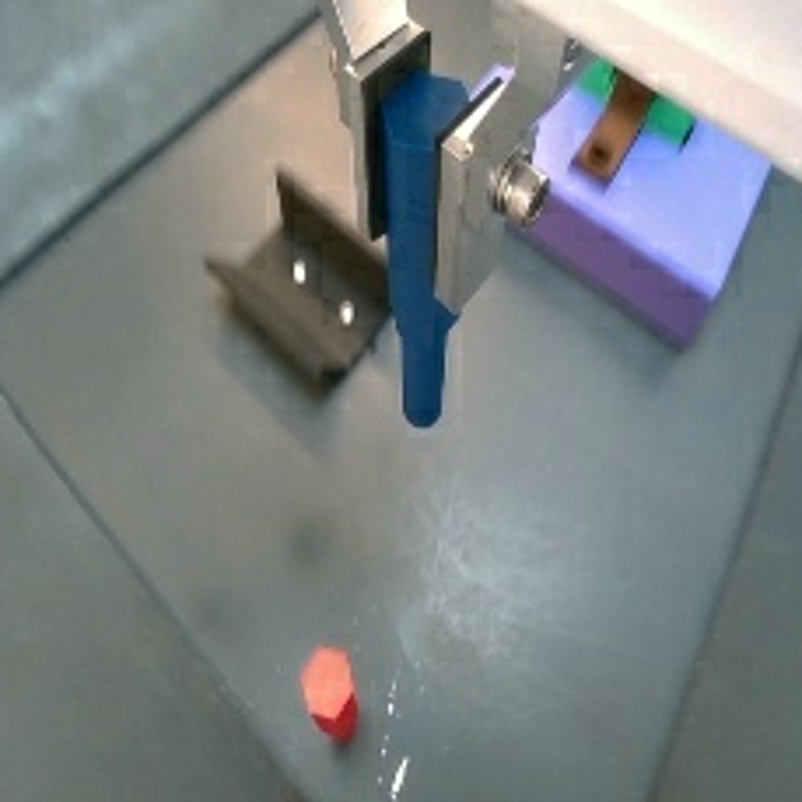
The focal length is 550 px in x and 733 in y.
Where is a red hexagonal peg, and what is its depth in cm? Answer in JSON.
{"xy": [330, 691], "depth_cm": 23.4}
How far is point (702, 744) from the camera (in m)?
0.30
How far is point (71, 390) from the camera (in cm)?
41.0
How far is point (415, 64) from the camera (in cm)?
13.7
